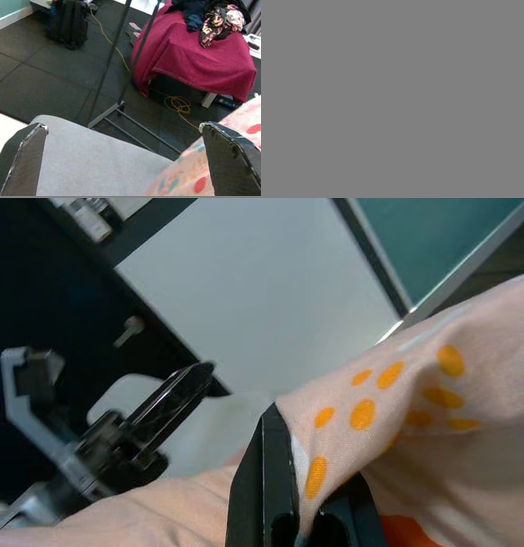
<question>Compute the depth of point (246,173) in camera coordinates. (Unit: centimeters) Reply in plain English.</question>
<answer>8.2 cm.</answer>
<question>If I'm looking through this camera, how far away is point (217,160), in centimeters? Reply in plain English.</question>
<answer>I'd say 10.2 cm.</answer>
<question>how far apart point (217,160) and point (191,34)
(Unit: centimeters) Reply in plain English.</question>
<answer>About 157.3 cm apart.</answer>
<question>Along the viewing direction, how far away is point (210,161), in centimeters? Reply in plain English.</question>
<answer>Maybe 11.0 cm.</answer>
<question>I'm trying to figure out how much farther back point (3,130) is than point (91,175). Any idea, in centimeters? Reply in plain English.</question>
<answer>The gap is 46.9 cm.</answer>
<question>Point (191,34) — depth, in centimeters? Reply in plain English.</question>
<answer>159.0 cm from the camera.</answer>
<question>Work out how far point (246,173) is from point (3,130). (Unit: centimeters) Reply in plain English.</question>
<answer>Somewhere around 119.9 cm.</answer>
